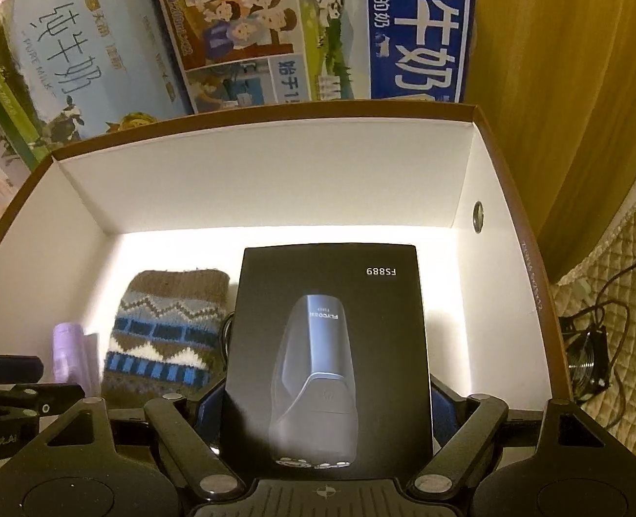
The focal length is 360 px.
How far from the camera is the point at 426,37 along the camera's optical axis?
0.275m

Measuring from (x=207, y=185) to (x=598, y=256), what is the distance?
696mm

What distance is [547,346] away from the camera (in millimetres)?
116

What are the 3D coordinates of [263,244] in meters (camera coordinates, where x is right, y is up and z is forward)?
(-0.046, 0.012, 0.302)

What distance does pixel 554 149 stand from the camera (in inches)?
19.01

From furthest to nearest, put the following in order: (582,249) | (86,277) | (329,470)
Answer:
(582,249) → (86,277) → (329,470)

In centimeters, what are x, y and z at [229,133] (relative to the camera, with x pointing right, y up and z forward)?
(-6.0, 8.5, 23.4)

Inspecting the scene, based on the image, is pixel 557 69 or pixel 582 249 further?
pixel 582 249

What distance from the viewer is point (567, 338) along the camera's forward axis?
475 millimetres

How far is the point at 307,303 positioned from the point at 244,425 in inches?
1.90

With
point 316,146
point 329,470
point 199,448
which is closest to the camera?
point 199,448

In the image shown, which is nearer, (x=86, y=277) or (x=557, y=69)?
(x=86, y=277)

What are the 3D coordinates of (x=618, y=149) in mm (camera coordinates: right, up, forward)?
(529, 209, 465)

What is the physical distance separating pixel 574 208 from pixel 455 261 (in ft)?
1.678

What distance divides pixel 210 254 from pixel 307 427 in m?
0.220

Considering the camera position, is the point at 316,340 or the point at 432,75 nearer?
the point at 316,340

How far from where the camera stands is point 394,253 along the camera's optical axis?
0.141 meters

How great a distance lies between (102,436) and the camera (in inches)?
2.42

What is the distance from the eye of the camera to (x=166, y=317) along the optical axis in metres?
0.238

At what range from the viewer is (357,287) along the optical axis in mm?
134

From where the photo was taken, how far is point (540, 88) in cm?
40.1

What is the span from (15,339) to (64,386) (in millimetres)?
107

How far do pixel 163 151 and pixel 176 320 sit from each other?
4.91 inches
